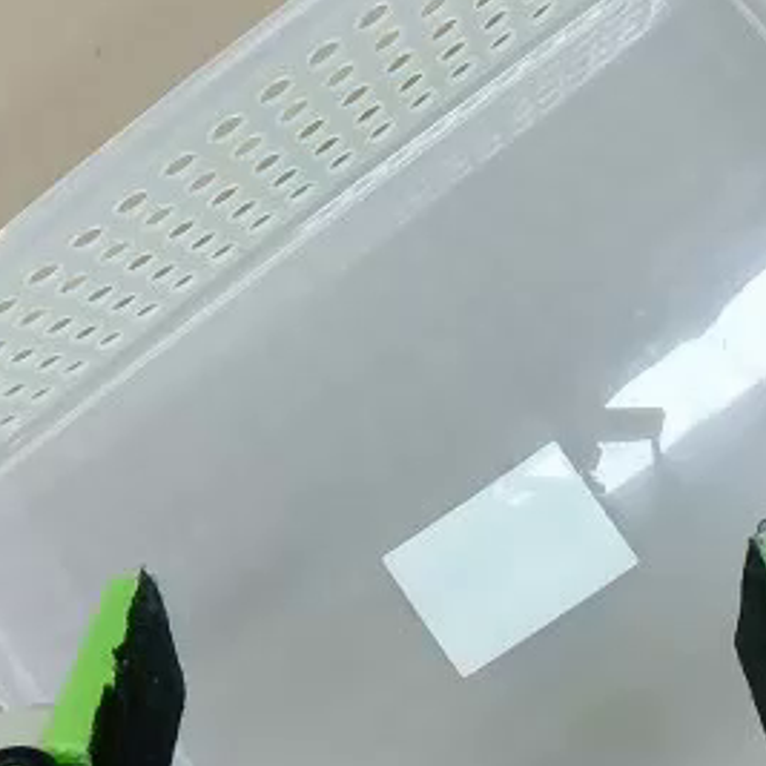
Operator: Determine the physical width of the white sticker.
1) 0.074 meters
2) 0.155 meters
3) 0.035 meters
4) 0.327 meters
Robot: 3) 0.035 meters
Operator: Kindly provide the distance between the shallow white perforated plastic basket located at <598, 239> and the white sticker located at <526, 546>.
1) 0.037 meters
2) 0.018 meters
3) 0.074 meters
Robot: 3) 0.074 meters
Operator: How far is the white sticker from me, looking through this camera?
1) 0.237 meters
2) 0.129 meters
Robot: 1) 0.237 meters
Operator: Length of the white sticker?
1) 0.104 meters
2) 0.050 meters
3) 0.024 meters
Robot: 2) 0.050 meters
